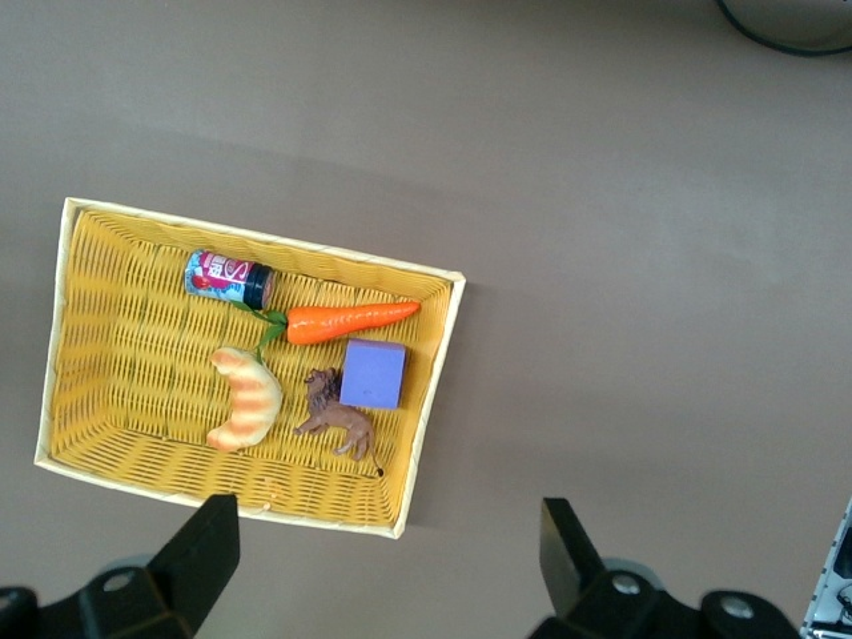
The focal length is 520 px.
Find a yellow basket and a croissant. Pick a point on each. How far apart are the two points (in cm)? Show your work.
Yellow basket: pixel (135, 389), depth ≈ 57.4 cm
Croissant: pixel (256, 389), depth ≈ 54.1 cm
Gap across the image ≈ 14.8 cm
Depth gap = 57.4 - 54.1 = 3.3 cm
Straight-line distance = sqrt(gap across the image^2 + depth gap^2) = sqrt(14.8^2 + 3.3^2) = 15.2 cm
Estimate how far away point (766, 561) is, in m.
0.630
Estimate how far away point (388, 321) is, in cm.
55.3
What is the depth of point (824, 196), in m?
0.581
